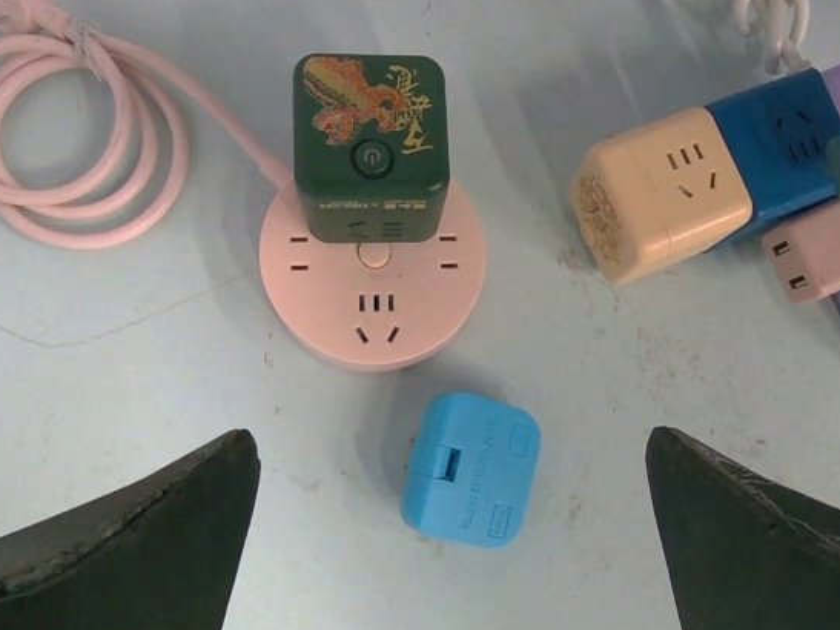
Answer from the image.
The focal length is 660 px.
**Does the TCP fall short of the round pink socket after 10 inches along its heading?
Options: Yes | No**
No

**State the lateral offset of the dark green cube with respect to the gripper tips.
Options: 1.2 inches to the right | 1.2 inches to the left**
1.2 inches to the left

